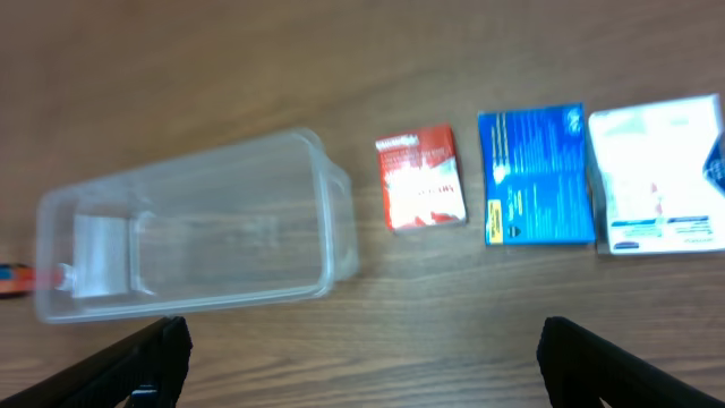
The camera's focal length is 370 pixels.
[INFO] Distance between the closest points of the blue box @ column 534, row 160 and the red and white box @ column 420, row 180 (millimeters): 16
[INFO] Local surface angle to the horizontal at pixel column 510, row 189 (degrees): 1
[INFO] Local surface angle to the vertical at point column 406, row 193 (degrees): 88
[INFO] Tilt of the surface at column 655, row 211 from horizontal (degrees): 4
